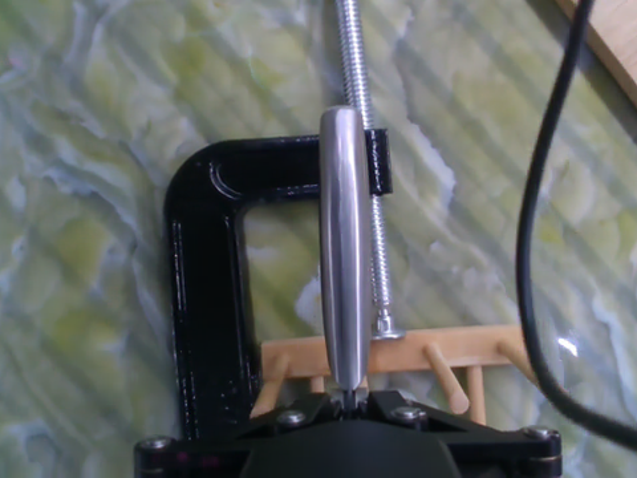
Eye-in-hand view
Any idea how far the surface at (141,359) is from the surface at (242,73)? 18.2 cm
Any idea how far the surface at (181,174) is from the surface at (510,424)? 24.8 cm
Any idea how far the surface at (543,100) is from the surface at (519,86)? 1.7 cm
For this image, determine the depth of the surface at (187,162). 35.3 cm
Where along the depth axis is the surface at (141,359), counting from the camera? 37.3 cm
